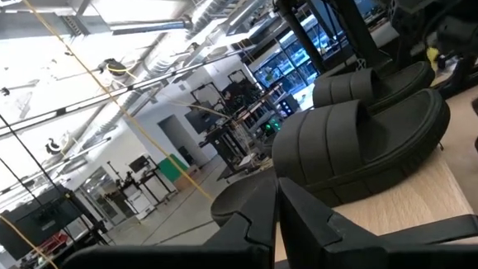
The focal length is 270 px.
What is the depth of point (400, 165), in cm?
16.9
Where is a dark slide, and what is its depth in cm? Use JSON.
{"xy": [347, 152], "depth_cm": 18.1}
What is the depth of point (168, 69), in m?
4.66
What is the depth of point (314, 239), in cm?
6.4
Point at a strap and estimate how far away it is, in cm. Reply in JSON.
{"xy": [348, 113], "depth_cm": 19.7}
